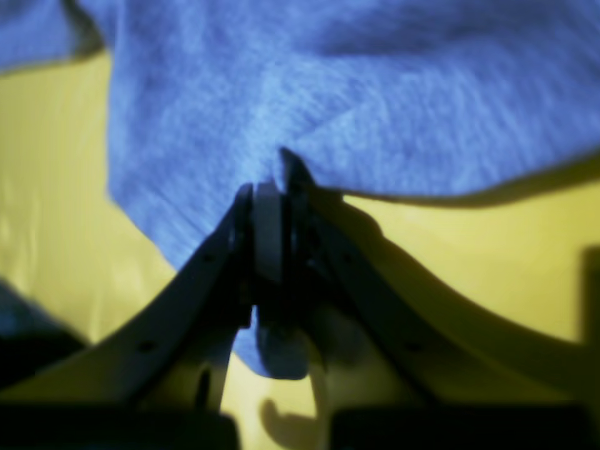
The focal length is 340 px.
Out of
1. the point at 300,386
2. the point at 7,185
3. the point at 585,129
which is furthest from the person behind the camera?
the point at 7,185

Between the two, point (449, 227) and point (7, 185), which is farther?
point (7, 185)

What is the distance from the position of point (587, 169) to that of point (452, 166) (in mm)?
27

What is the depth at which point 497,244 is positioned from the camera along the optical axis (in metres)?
0.09

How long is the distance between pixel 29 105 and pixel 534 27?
28.1cm

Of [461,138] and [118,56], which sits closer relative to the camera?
[461,138]

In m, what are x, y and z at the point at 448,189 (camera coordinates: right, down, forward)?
(0.039, -0.010, 0.094)

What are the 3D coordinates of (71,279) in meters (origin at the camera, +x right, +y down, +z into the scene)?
(-0.139, 0.033, 0.199)

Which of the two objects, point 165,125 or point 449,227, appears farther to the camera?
point 165,125

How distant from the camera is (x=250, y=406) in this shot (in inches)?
5.14

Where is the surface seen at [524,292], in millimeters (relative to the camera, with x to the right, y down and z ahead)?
(54, 16, 87)

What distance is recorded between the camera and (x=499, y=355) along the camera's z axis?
0.09 meters

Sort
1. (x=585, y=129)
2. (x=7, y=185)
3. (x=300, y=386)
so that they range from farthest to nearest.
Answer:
(x=7, y=185), (x=300, y=386), (x=585, y=129)

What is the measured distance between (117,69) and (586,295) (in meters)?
0.19

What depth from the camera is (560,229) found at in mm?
84

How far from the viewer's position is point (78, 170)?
193 millimetres

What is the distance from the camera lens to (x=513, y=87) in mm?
85

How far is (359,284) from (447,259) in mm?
35

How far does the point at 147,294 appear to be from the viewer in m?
0.16

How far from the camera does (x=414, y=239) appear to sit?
100 mm

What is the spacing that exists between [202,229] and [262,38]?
74 mm

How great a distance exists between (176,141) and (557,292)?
5.56 inches

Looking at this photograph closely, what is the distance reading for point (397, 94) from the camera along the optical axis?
0.325 feet
